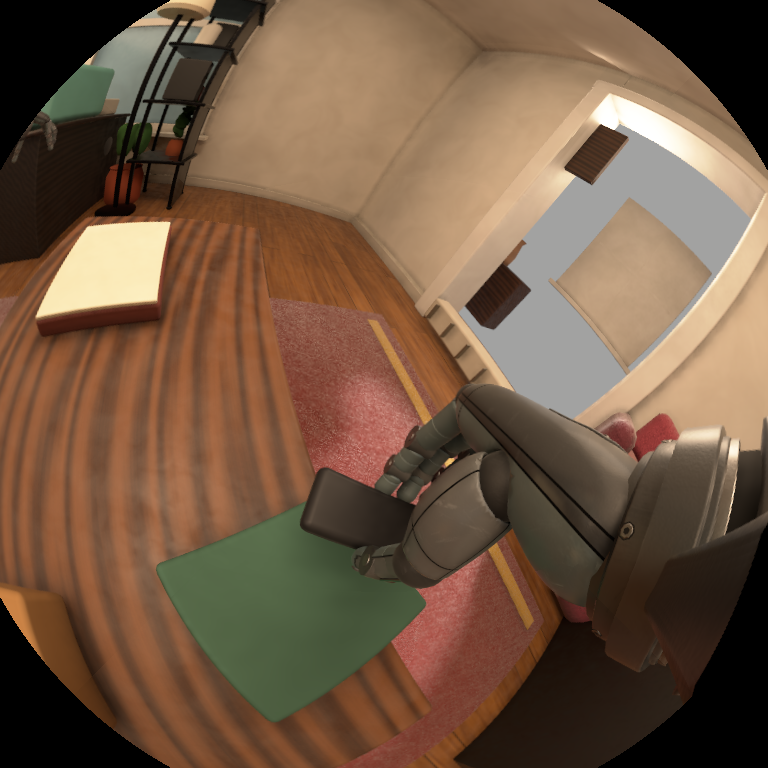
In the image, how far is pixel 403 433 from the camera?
1.038 meters

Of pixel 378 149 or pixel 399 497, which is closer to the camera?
pixel 399 497

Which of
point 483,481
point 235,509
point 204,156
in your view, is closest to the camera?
point 483,481

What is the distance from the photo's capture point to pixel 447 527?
8.0 cm

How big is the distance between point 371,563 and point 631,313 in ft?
8.981

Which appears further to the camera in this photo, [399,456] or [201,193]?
[201,193]

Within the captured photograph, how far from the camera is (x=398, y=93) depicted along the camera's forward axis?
1.492 metres

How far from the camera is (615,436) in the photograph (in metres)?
0.707

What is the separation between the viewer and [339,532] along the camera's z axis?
5.93 inches

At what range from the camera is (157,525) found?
159 millimetres

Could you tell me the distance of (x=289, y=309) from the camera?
1.142m

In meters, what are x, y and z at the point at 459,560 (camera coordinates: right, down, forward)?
(0.028, 0.065, 0.080)

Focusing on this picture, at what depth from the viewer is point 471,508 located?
0.250 ft

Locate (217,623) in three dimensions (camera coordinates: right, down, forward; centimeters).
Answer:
(-13.5, 19.5, 12.0)

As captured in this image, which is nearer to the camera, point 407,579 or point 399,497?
point 407,579

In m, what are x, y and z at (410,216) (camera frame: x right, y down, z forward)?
(0.242, -1.532, 2.081)

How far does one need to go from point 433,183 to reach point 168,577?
2655 mm

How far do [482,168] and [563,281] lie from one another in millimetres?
1345

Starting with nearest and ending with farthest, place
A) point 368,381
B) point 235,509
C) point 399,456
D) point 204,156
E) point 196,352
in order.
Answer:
1. point 399,456
2. point 235,509
3. point 196,352
4. point 368,381
5. point 204,156

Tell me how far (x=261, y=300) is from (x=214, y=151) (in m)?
2.568

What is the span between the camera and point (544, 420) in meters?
0.076

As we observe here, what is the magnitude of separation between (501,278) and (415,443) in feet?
8.925

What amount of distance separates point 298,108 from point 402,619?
3.109 meters
